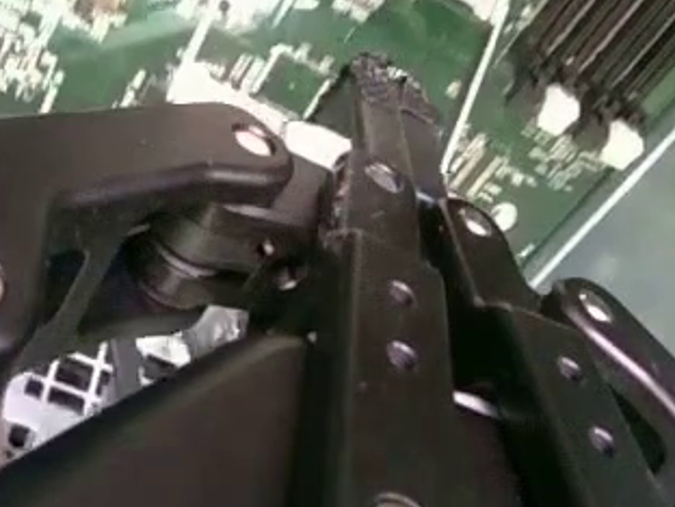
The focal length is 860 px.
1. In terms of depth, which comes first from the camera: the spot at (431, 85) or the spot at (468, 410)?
The spot at (468, 410)
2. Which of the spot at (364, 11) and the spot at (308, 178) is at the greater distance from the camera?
The spot at (364, 11)
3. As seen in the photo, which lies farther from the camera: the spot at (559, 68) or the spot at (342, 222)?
The spot at (559, 68)
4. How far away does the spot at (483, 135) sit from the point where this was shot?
23.0 cm
